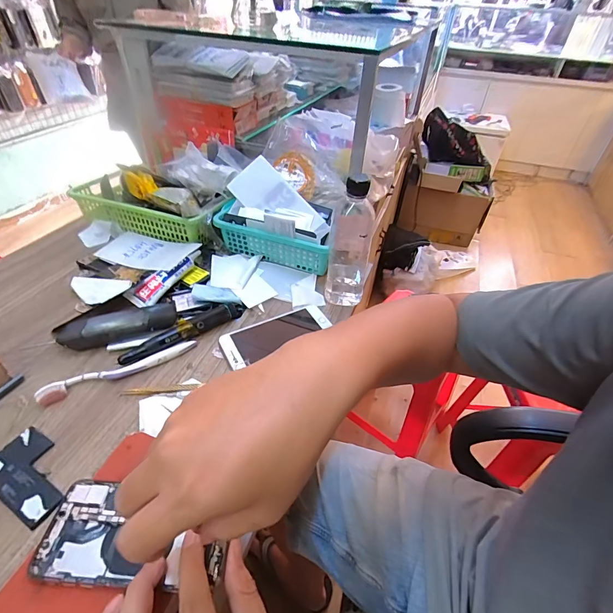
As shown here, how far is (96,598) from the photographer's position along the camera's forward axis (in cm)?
24.7

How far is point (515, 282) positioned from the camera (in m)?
1.868

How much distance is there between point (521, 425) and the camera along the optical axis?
51.8 cm

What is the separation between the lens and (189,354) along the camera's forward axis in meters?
0.459

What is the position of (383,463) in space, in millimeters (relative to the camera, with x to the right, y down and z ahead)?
(115, 235, 522)

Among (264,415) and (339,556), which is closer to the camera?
(264,415)

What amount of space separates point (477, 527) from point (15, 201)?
8.548ft

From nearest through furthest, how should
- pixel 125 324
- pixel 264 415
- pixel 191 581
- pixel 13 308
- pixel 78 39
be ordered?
1. pixel 264 415
2. pixel 191 581
3. pixel 125 324
4. pixel 13 308
5. pixel 78 39

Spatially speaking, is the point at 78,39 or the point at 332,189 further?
the point at 78,39

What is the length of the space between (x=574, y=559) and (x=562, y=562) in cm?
1.1

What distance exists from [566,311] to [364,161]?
1.812 ft

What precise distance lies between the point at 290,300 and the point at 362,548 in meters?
0.354

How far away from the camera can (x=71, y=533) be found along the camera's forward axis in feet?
0.896

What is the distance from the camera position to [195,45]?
0.602m

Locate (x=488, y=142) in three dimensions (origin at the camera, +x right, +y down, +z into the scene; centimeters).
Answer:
(125.0, -112.7, 239.7)

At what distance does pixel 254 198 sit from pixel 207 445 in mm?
492

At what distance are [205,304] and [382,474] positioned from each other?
0.356 meters

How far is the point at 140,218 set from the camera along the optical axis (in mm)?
613

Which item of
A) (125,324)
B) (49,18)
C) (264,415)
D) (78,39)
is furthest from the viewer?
(49,18)

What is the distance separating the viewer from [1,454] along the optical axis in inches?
13.80

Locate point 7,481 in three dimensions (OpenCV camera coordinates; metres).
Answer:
(-0.285, 0.167, 0.333)

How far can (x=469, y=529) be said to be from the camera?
428 millimetres

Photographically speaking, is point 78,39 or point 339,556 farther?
point 78,39
